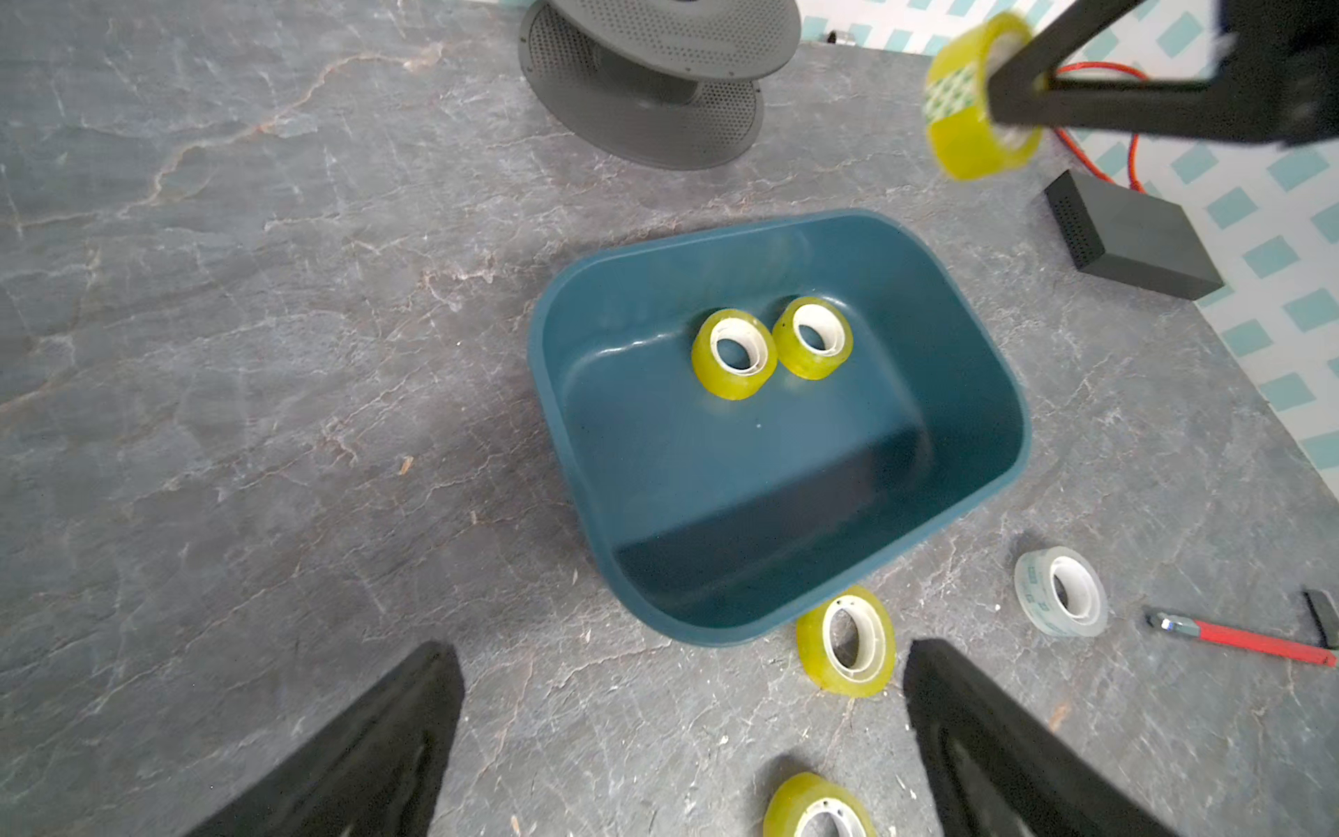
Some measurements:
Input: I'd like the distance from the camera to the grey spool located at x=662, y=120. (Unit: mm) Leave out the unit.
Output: 355
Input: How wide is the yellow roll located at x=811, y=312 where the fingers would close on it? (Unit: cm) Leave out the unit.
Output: 4.6
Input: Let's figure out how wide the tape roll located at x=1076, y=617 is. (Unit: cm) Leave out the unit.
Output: 4.9
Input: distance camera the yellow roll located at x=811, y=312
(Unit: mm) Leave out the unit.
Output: 304
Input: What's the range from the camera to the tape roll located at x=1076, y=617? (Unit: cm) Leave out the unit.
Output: 27.0
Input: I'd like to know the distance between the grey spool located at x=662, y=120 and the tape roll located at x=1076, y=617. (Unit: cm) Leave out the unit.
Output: 40.7
